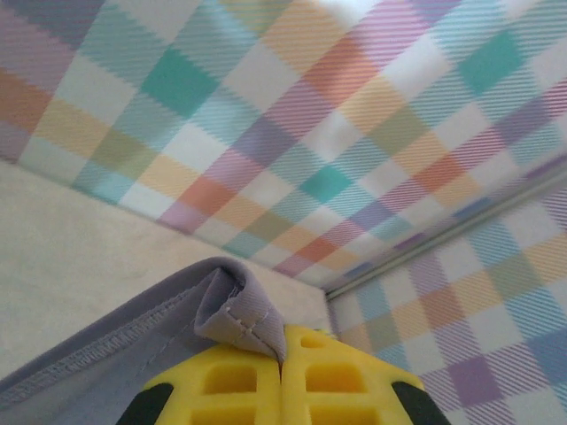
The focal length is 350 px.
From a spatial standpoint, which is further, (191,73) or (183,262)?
(183,262)

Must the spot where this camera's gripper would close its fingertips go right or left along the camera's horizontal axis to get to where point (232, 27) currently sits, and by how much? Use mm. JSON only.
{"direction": "left", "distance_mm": 63}

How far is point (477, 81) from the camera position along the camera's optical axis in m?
0.58

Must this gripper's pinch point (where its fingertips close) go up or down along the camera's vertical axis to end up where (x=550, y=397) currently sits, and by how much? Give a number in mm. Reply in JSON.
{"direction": "down", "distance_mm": 316}

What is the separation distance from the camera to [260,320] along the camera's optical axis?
0.07 meters

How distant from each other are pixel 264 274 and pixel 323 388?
0.85 meters

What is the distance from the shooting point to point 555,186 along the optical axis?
78.7 cm

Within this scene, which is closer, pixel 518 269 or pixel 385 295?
pixel 518 269

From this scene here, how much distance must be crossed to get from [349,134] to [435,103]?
15.7 cm

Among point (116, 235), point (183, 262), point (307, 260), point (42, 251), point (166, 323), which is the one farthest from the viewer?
point (307, 260)

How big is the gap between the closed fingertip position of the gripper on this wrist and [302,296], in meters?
0.91

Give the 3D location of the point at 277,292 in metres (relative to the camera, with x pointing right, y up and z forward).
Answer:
(-0.002, -0.207, 0.911)

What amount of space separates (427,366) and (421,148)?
52.8 cm

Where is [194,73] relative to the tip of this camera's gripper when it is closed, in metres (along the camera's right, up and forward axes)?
(-0.125, 0.244, 0.420)

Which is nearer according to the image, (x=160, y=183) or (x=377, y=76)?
(x=377, y=76)

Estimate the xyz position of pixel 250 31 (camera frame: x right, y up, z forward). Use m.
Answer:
(-0.039, 0.252, 0.477)

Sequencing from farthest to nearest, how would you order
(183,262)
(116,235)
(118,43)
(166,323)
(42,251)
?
(183,262)
(116,235)
(42,251)
(118,43)
(166,323)

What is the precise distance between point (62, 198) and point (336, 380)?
2.208 feet

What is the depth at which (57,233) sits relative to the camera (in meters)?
0.57

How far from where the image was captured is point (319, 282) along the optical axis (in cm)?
105.5

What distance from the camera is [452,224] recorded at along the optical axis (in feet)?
2.95

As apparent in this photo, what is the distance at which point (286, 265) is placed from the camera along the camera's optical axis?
0.96 metres

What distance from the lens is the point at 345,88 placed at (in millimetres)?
563

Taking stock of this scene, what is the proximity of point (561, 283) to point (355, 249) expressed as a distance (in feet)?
1.46

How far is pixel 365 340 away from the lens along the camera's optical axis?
3.214ft

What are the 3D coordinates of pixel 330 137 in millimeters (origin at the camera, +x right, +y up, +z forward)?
(95, 139, 638)

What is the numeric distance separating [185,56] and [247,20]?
0.331 ft
